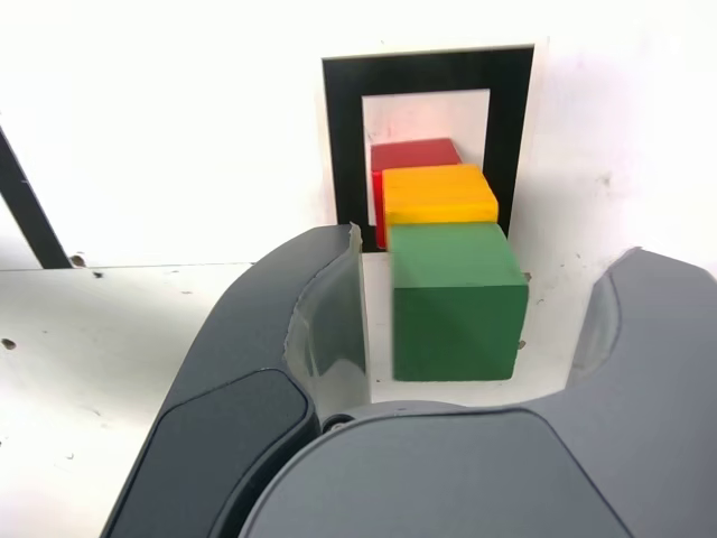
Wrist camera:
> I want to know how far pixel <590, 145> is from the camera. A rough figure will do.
It's 22 centimetres away.
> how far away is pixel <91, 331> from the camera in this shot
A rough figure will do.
Maybe 30 centimetres.
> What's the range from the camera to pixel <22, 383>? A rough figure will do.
Around 33 centimetres.
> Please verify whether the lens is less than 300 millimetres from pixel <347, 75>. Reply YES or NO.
YES
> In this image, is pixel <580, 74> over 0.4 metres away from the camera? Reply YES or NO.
NO
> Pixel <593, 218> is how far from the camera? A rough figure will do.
Looks like 24 centimetres.
